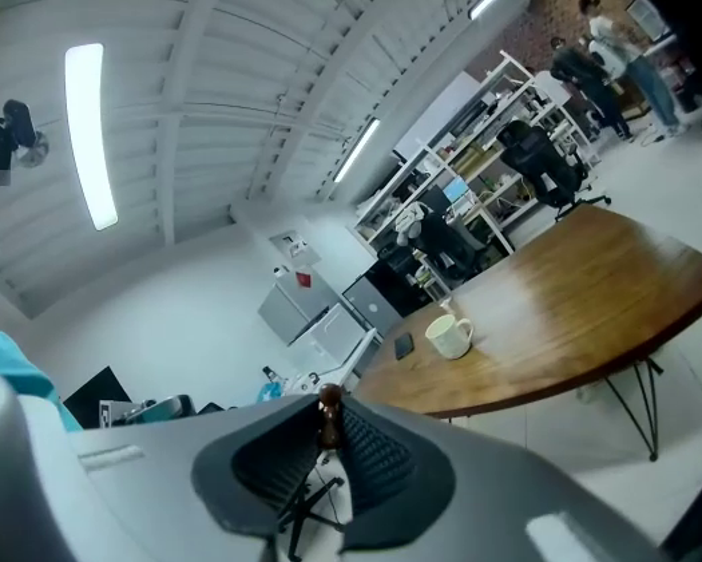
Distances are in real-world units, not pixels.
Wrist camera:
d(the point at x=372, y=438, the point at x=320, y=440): 4 cm.
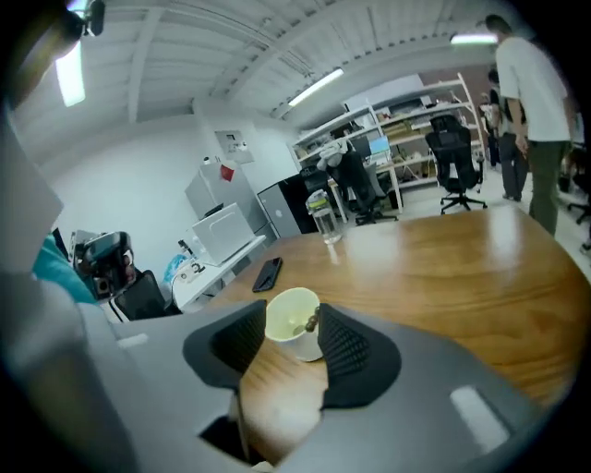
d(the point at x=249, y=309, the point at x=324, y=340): 6 cm.
